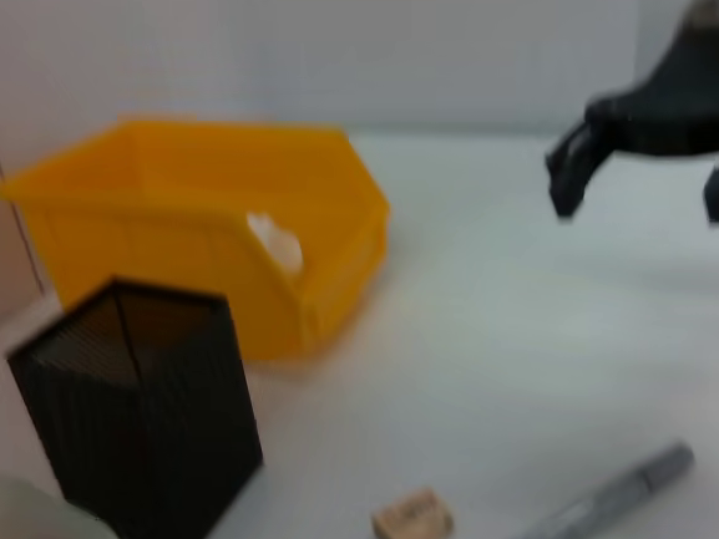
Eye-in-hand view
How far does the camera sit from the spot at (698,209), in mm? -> The depth is 676mm.
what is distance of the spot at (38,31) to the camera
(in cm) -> About 56.8cm from the camera.
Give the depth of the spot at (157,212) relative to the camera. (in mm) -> It's roughly 451mm from the lens.
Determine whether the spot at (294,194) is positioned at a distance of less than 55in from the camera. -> Yes.
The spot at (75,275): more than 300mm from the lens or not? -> Yes.
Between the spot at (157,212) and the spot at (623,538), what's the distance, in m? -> About 0.304m.
